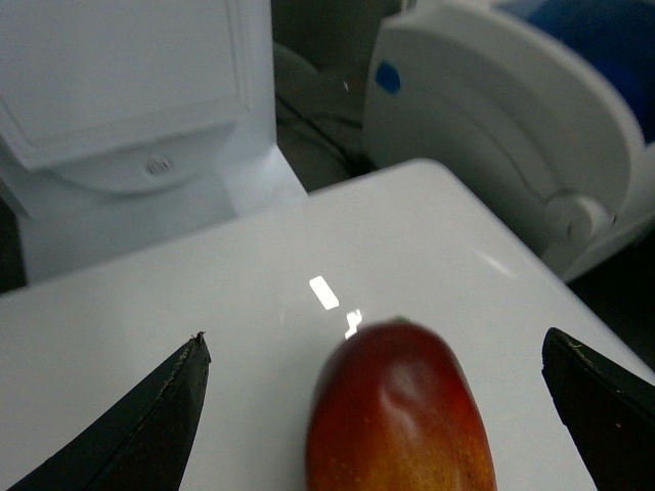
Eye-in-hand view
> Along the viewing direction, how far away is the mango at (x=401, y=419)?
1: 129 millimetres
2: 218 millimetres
1: 129 millimetres
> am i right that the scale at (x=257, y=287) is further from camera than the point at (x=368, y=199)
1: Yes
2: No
2: No
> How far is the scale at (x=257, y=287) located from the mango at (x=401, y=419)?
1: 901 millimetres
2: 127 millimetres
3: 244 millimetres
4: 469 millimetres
2: 127 millimetres
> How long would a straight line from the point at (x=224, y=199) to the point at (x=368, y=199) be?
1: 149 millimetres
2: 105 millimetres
2: 105 millimetres
